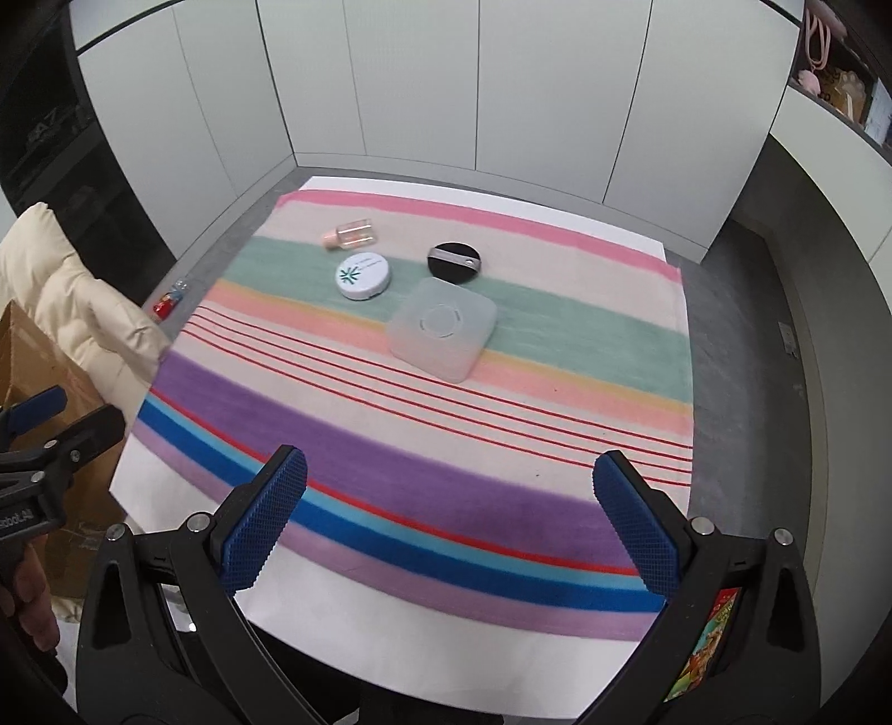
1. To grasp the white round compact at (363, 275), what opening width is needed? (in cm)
5.6 cm, roughly.
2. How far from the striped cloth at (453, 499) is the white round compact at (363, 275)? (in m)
My estimate is 0.223 m.
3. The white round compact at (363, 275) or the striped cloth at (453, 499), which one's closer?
The striped cloth is closest.
